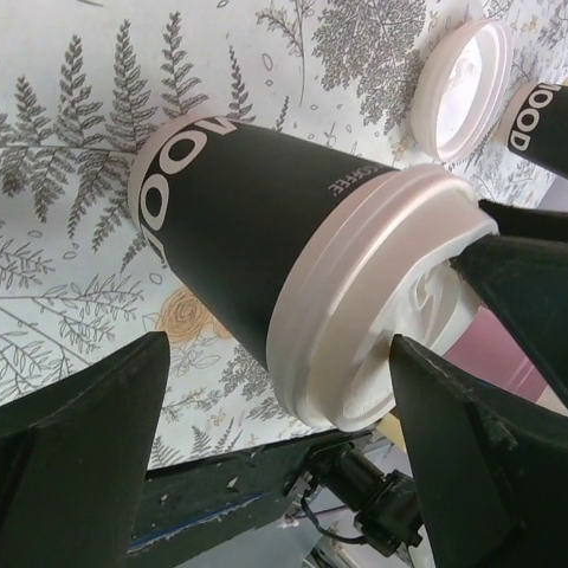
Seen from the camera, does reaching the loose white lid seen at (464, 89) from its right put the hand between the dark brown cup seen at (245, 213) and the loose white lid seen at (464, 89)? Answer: no
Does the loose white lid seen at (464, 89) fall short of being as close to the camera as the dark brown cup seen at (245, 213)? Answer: yes
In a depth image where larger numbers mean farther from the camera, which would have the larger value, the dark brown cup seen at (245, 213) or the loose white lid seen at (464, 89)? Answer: the loose white lid
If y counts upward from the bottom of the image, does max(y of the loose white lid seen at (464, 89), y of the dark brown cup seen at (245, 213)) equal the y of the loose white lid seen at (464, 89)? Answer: yes
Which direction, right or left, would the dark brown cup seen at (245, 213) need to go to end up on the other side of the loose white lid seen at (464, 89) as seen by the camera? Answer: right
